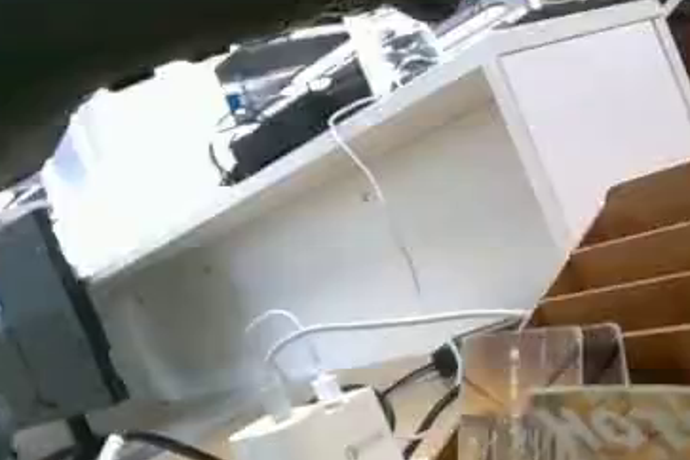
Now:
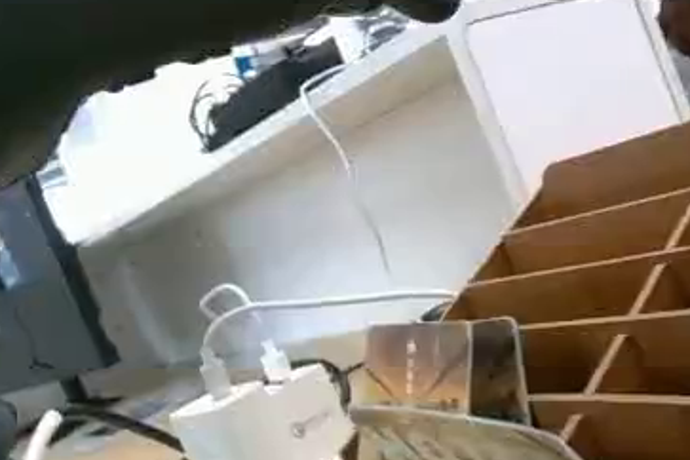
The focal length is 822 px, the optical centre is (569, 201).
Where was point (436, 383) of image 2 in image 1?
[545, 387]
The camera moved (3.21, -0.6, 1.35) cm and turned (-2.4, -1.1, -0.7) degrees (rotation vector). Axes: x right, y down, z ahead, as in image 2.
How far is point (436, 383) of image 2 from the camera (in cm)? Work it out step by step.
In image 1: (545, 387)
Lens distortion: small
With the camera's turn undone = (545, 387) rotated by (2.4, 1.1, 0.7) degrees = (559, 351)
Disparity in x = 559 − 436 = 123 px
Pixels from centre = 559 − 569 = -10 px
Depth = (focal length × move right − pixels from centre × move ahead) ÷ disparity = (822 × 3.21 − (-10) × 1.35) ÷ 123 = (2638.62 − (-13.5)) ÷ 123 = 2652.12 ÷ 123 = 21.6 cm
